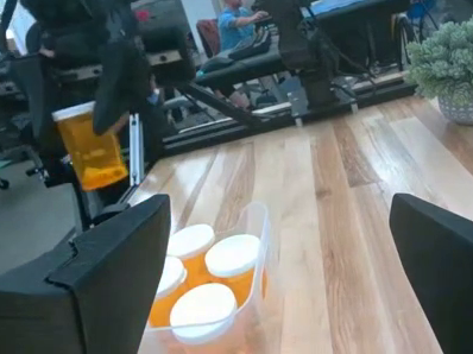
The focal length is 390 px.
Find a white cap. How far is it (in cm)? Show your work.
Pixel: (205, 307)
Opposite edges: (173, 329), (234, 298)
Span in the image = √((234 - 173)² + (329 - 298)²) = 68 px
Physical span ≈ 4.4 cm
Depth = focal length · physical span / span in the image = 390 · 4.4 / 68 = 25.2 cm
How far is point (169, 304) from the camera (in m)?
0.29
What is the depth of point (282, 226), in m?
0.45
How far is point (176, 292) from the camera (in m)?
0.30
